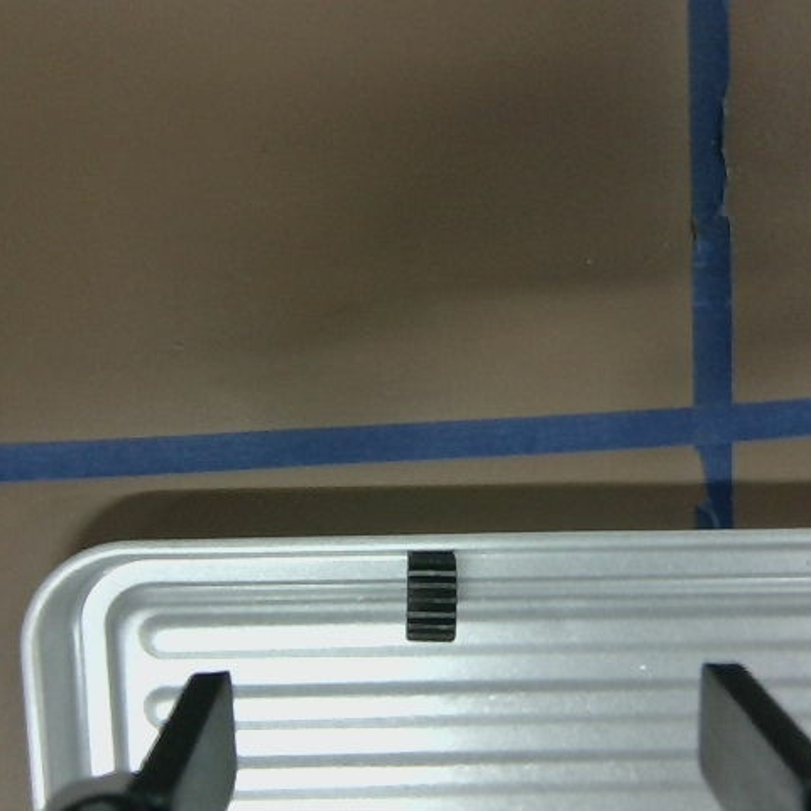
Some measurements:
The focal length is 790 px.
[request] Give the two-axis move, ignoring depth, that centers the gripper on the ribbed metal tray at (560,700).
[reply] 3.0 cm right and 2.6 cm down
